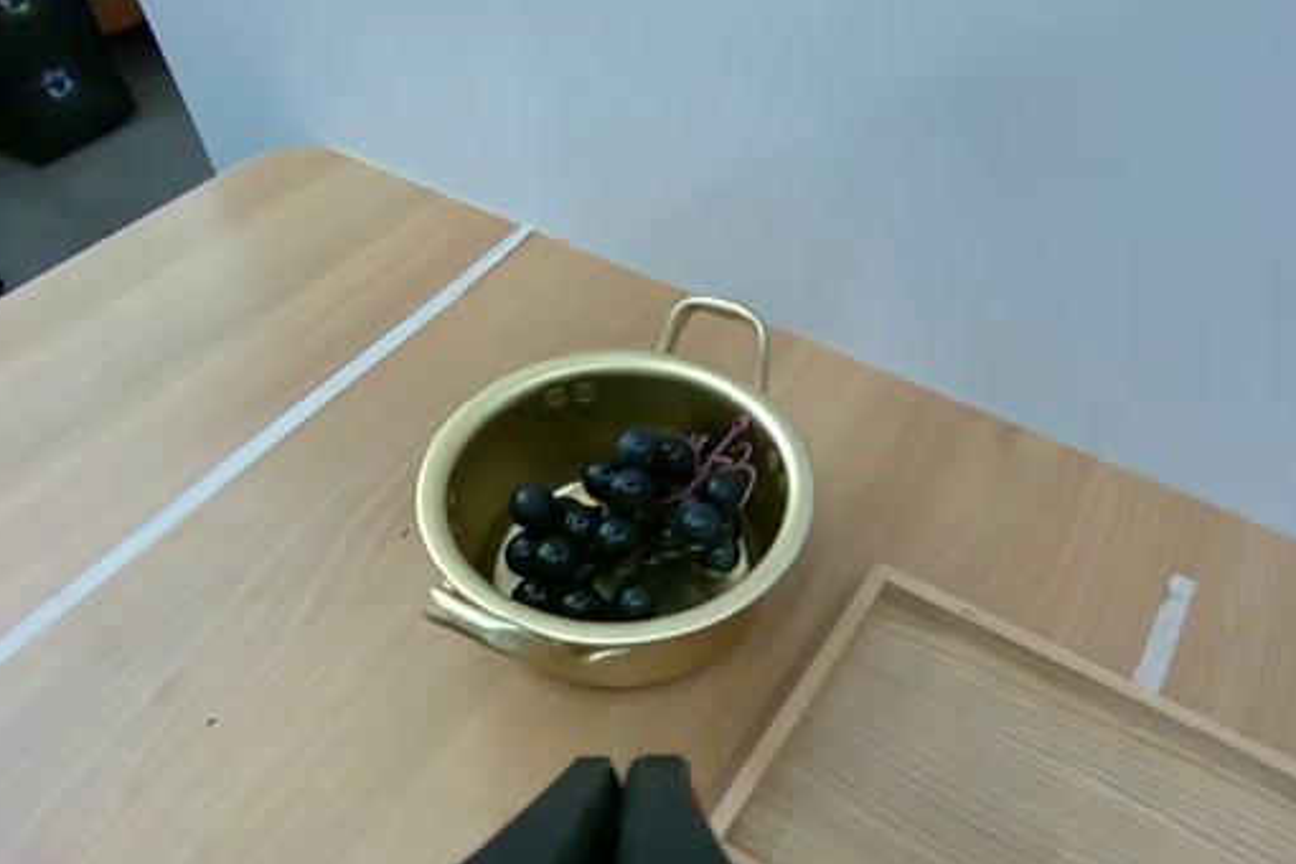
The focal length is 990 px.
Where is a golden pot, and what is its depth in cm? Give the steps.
Location: (547, 420)
Opposite edges: (548, 361), (683, 671)
Apparent size = √((683 - 548)² + (671 - 361)²) = 338 px
Actual size ≈ 15.8 cm
Depth = focal length × actual size / apparent size = 990 × 15.8 / 338 = 46.3 cm
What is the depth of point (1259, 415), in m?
0.466
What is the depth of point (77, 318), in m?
0.571
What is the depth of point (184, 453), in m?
0.509
